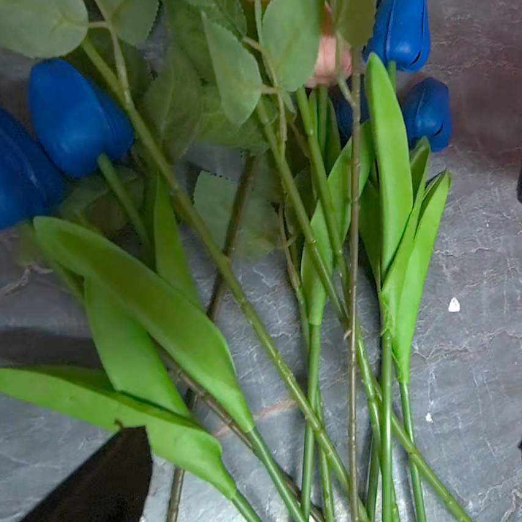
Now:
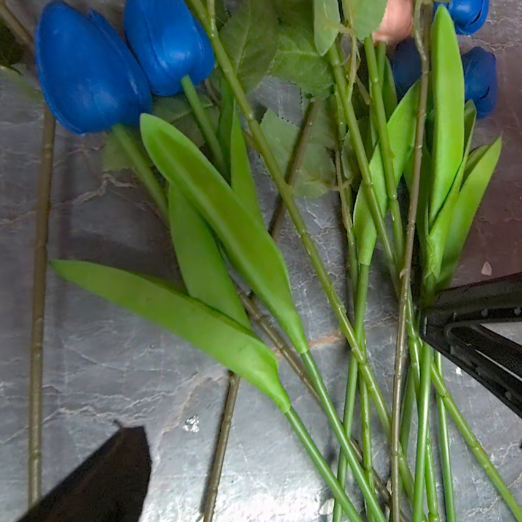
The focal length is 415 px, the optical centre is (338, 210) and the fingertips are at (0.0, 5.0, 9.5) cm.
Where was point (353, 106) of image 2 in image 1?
[288, 163]
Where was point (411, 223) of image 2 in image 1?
[358, 279]
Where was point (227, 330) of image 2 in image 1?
[158, 424]
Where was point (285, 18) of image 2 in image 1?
[208, 79]
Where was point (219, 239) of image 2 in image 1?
[143, 327]
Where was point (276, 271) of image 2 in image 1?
[213, 349]
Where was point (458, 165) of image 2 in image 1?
[408, 212]
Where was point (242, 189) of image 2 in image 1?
[169, 267]
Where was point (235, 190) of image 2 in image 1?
[160, 271]
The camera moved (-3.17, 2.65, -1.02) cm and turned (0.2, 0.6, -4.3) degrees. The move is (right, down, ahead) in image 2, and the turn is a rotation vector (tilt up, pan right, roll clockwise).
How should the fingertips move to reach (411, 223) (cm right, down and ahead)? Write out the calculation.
In image 1: (358, 279)
Lens distortion: small
Without the rotation = (358, 279) rotated by (-0.2, -0.6, 4.3) degrees = (348, 282)
Parallax in x = 348 - 411 = -63 px
Pixels from centre = 348 - 338 = 10 px
Depth = (focal length · move right - pixels from centre · move ahead) / parallax = (415 · (-3.17) - 10 · (-1.02)) / (-63) = (-1315.55 - (-10.2)) / (-63) = -1305.35 / (-63) = 20.7 cm
Right of the camera = (x - centre x) · depth / focal length = (411 - 338) · 20.7 / 415 = 3.6 cm
Down from the camera = (y - centre y) · depth / focal length = (223 - 210) · 20.7 / 415 = 0.6 cm
Offset = (right, down, depth) - fingertips = (3.6, 0.6, 20.7) - (0.0, 5.0, 9.5) = (3.6, -4.4, 11.2) cm
Would closing now pinch that exact spot? no
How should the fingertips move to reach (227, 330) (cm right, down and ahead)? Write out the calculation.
In image 1: (158, 424)
Lens distortion: small
Without the rotation = (158, 424) rotated by (-0.2, -0.6, 4.3) degrees = (137, 413)
Parallax in x = 137 - 227 = -90 px
Pixels from centre = 137 - 338 = -201 px
Depth = (focal length · move right - pixels from centre · move ahead) / parallax = (415 · (-3.17) - (-201) · (-1.02)) / (-90) = (-1315.55 - 205.02) / (-90) = -1520.57 / (-90) = 16.9 cm
Right of the camera ≈ -4.5 cm
Down from the camera ≈ 4.6 cm
Offset = (right, down, depth) - fingertips = (-4.5, 4.6, 16.9) - (0.0, 5.0, 9.5) = (-4.5, -0.4, 7.4) cm
Would closing now pinch that exact spot? no
